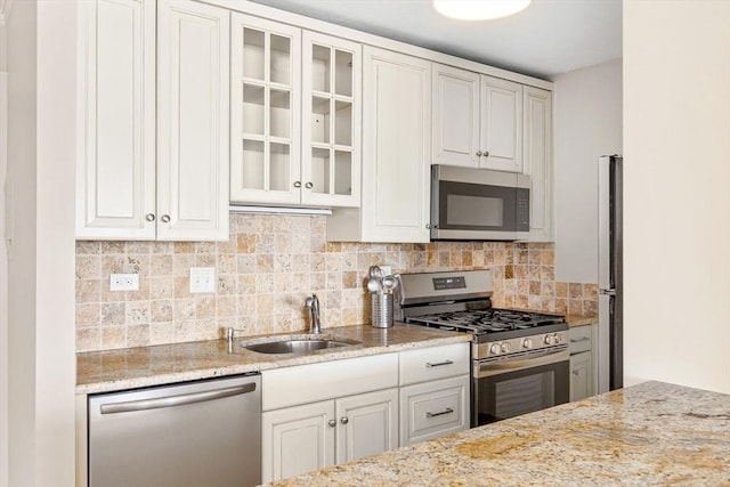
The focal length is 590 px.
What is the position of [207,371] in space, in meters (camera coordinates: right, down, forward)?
(-0.57, 0.46, 2.15)

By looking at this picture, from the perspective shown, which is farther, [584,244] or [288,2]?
[584,244]

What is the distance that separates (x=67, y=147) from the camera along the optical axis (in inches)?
77.0

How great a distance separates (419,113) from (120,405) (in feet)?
6.78

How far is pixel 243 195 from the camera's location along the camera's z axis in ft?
8.49

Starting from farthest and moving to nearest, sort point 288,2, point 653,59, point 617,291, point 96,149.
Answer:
1. point 617,291
2. point 288,2
3. point 96,149
4. point 653,59

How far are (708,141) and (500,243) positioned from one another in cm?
255

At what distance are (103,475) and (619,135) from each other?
322 centimetres

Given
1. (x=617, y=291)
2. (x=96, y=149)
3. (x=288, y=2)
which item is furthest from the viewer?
(x=617, y=291)

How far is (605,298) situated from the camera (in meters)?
3.34

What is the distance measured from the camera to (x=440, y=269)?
3.75 metres

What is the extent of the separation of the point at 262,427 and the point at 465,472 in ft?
4.87

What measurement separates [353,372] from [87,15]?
1.74 metres

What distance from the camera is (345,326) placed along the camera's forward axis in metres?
3.27

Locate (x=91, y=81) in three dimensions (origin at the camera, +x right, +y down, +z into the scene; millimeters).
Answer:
(-1021, -605, 2221)

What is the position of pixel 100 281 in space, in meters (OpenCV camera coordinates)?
(-1.12, 0.16, 2.53)

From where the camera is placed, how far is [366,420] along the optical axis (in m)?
2.61

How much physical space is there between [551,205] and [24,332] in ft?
10.1

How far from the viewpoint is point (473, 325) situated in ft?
10.3

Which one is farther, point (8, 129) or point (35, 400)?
point (8, 129)

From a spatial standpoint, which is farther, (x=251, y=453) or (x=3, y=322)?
(x=3, y=322)

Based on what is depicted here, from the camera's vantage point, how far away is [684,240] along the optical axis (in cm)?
160

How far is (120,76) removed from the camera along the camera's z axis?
2281 mm
